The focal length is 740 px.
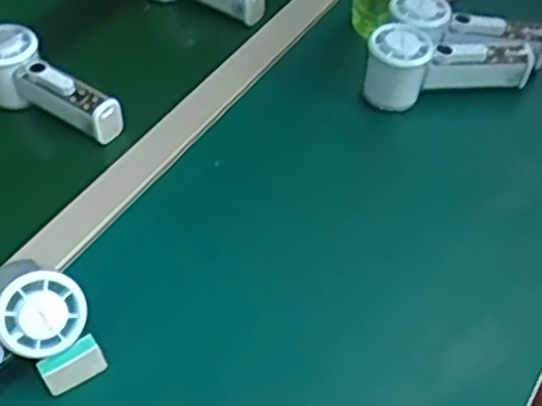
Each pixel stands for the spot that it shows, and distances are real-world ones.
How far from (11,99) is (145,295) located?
27.3cm

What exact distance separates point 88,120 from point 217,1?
0.220 m

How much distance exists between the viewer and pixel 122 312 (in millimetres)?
861

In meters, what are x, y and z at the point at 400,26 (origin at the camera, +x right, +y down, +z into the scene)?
(0.116, -0.157, 0.664)

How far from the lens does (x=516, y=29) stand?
2.254ft

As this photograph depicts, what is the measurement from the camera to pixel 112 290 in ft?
2.798

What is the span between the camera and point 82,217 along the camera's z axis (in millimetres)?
823

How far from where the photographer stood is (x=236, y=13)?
2.573ft

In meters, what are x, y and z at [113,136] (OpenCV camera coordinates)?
(-0.140, -0.058, 0.670)

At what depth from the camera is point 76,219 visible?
0.826 metres

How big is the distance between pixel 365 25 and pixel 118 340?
45.2cm

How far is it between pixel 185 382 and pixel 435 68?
480mm

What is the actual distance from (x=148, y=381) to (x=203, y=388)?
67 mm

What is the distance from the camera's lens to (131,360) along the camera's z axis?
877 mm

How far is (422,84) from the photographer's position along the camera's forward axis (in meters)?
0.672

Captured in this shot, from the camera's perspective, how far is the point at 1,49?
0.685 m

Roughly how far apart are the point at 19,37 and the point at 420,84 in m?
0.367

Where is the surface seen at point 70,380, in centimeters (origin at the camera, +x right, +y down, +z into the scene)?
(-13.4, 12.0, 49.5)
